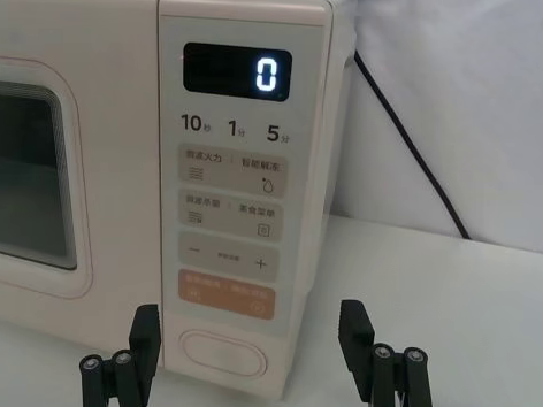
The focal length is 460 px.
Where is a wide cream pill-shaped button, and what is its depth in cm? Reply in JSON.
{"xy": [223, 353], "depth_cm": 28.4}
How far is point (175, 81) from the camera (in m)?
0.227
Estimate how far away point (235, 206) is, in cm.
24.2
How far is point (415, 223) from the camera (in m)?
0.527
